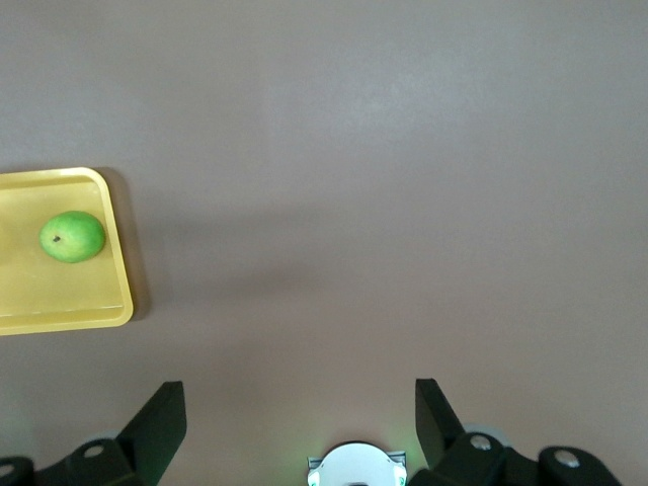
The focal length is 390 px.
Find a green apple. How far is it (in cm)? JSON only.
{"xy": [73, 237], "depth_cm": 58.3}
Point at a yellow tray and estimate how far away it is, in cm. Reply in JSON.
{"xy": [48, 294], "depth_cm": 67.3}
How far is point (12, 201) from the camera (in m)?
0.632
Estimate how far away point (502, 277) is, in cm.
65.5
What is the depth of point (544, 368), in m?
0.695
